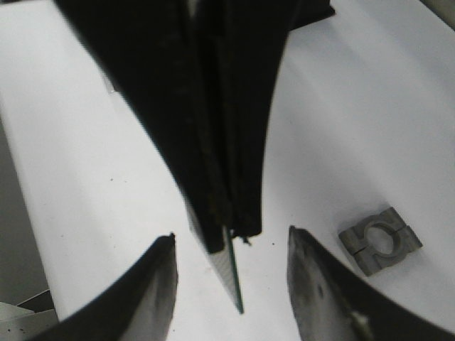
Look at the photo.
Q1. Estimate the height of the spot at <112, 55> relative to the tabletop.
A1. 9.1 inches

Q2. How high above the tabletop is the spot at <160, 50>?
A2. 9.1 inches

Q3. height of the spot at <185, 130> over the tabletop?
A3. 8.5 inches

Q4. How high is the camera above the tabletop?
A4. 11.1 inches

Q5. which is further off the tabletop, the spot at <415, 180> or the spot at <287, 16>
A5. The spot at <287, 16>

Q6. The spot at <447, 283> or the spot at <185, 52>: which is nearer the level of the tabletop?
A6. The spot at <447, 283>

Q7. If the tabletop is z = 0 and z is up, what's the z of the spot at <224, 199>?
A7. 7.7 inches

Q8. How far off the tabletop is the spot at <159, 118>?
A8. 8.6 inches

